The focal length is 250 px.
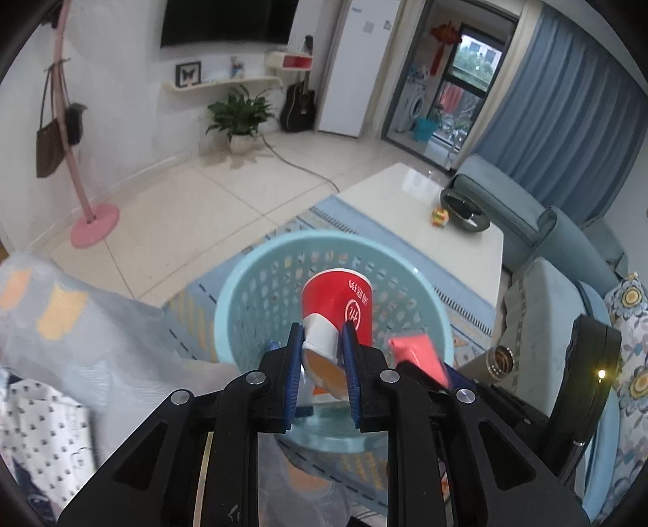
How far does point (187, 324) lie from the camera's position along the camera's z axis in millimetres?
453

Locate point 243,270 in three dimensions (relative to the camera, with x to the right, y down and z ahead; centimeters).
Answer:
(-8.8, 0.2, 26.1)

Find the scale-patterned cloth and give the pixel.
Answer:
(60, 323)

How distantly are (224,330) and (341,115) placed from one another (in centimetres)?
249.1

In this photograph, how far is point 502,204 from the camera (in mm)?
1229

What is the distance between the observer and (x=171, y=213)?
1.165 m

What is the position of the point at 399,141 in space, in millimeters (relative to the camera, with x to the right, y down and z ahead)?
(915, -1558, 2687)

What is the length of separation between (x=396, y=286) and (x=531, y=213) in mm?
1749

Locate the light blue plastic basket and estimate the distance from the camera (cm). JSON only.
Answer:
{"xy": [258, 291], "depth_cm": 30.9}

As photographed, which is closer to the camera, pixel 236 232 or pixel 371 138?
pixel 236 232

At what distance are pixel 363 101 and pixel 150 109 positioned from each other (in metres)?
1.878

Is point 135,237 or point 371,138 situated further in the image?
point 371,138

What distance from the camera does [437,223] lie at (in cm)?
87.9

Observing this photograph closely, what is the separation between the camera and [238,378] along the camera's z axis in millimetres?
76

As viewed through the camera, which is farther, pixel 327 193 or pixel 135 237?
pixel 327 193

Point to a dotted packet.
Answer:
(37, 417)

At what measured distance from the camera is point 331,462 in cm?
34.8

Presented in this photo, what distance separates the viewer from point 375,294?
1.227ft

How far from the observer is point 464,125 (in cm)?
298.5

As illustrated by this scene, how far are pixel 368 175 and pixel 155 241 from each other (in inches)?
62.19
